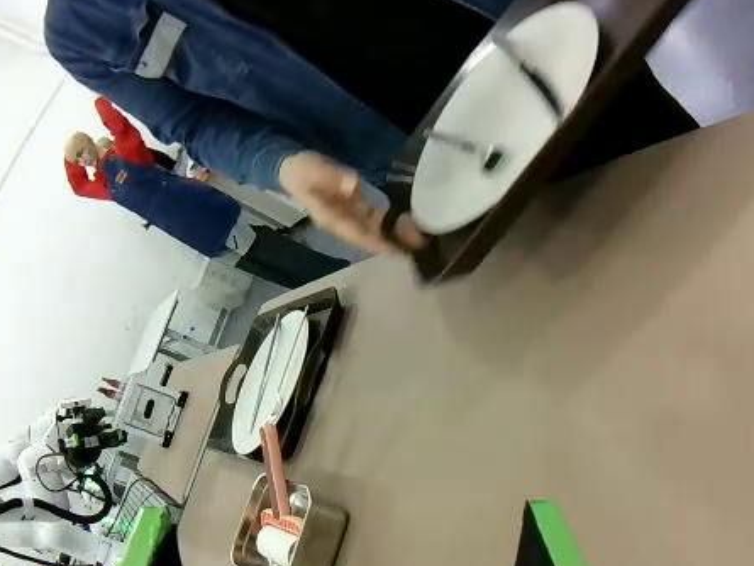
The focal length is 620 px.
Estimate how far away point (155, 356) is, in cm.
424.4
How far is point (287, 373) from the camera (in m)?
0.95
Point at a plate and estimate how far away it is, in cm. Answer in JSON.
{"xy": [290, 344], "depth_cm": 98.9}
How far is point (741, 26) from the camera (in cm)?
143.8
